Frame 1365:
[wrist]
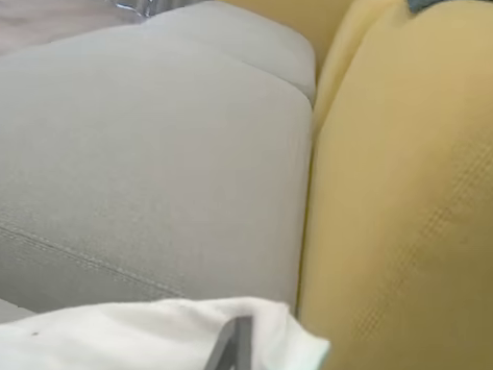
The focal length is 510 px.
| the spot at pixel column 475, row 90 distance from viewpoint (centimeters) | 40.6 |
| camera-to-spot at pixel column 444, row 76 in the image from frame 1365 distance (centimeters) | 47.8 |
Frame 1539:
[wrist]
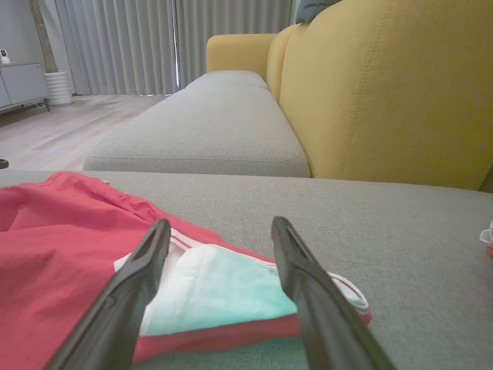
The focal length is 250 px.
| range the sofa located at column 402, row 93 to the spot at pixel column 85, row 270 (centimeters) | 50.8 |
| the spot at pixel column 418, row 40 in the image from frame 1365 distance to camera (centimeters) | 70.6 |
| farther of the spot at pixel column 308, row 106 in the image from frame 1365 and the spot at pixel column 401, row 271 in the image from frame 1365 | spot at pixel column 308, row 106 in the image from frame 1365 |
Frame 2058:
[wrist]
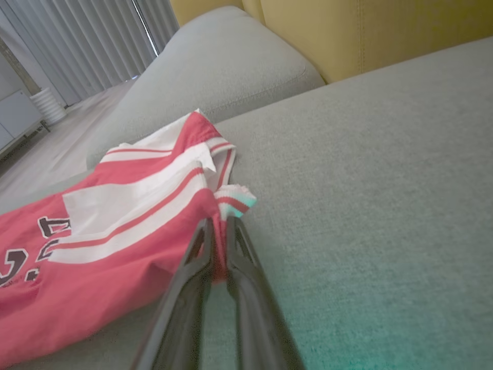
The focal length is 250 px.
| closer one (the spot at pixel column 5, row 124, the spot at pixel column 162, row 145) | spot at pixel column 162, row 145 |
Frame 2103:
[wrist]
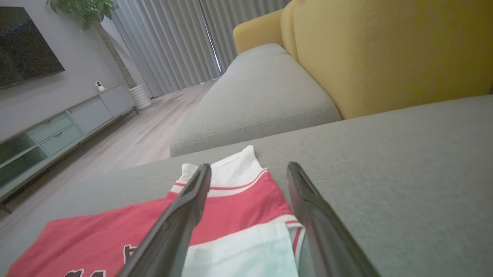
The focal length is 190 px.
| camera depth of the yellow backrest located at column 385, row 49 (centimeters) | 37.2 |
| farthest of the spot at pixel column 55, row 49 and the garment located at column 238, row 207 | spot at pixel column 55, row 49 |
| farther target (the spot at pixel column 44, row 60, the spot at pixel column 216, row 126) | spot at pixel column 44, row 60 |
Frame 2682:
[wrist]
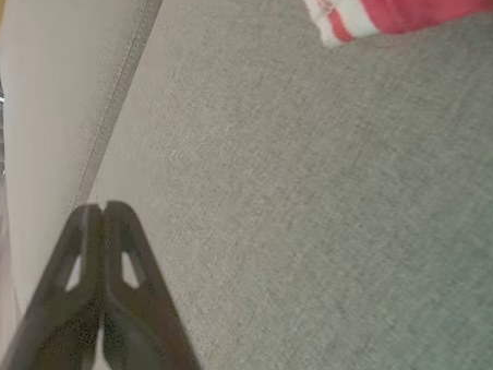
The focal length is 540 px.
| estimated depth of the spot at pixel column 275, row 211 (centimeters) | 20.5 |
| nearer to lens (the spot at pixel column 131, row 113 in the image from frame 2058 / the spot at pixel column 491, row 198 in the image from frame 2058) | spot at pixel column 491, row 198 in the image from frame 2058 |
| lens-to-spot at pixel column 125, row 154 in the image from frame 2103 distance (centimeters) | 167.0 |
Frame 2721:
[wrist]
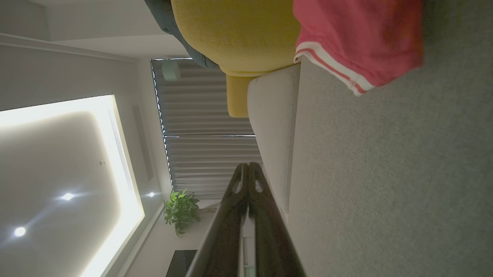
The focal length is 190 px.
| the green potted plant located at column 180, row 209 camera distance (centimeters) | 351.4 |
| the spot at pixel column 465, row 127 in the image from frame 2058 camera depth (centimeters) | 17.9 |
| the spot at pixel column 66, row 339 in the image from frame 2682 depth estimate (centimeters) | 7.0 |
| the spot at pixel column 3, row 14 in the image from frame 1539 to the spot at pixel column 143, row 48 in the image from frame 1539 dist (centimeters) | 148.4 |
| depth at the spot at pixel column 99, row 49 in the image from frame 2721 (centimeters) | 213.5 |
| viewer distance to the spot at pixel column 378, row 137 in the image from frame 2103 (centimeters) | 27.1 |
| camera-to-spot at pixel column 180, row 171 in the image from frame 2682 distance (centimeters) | 27.0 |
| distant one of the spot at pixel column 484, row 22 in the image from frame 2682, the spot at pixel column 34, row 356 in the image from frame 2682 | spot at pixel column 484, row 22 in the image from frame 2682 |
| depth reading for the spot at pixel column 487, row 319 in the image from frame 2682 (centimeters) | 14.2 |
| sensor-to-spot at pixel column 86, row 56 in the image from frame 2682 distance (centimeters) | 65.3 |
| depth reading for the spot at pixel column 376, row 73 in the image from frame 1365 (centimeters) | 86.0 |
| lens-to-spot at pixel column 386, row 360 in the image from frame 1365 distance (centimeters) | 41.4 |
